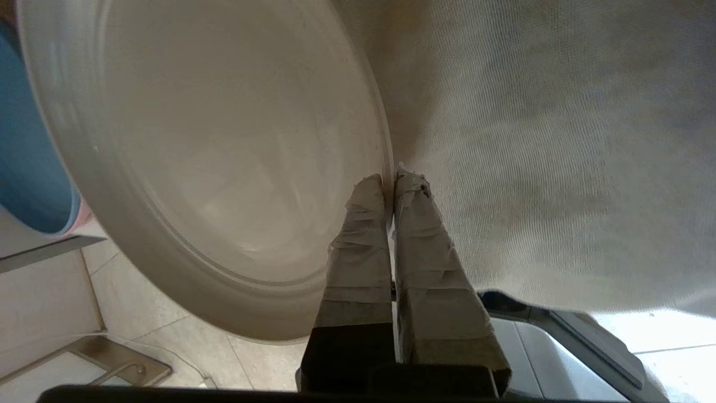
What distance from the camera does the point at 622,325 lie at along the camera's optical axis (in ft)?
1.80

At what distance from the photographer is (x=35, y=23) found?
173 mm

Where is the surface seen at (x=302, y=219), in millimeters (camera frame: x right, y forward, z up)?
(-31, 188, -9)

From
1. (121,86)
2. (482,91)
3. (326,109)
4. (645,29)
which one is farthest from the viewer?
(121,86)

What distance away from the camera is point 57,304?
1469mm

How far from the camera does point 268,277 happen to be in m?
0.21

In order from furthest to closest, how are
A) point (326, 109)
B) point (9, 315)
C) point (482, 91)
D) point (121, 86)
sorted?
point (9, 315)
point (121, 86)
point (326, 109)
point (482, 91)

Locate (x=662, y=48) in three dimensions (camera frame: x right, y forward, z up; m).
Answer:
(0.074, 0.088, 0.038)

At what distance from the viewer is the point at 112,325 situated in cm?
159.7

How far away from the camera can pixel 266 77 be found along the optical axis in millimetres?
167

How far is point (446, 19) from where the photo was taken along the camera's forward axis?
115mm

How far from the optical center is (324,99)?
153 millimetres

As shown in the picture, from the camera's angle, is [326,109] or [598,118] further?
[326,109]

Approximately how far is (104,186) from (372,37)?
0.593ft

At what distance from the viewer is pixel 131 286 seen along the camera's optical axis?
1385 mm

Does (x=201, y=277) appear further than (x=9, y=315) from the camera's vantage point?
No

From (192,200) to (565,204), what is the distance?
19.9 centimetres

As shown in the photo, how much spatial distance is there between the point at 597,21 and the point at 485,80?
0.03 metres

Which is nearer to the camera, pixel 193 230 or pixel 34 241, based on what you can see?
pixel 193 230

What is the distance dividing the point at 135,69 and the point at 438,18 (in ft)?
0.54

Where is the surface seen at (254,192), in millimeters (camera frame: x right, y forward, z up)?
(-60, 199, 6)

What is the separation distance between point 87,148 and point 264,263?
0.12 metres

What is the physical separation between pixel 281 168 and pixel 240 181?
0.105ft
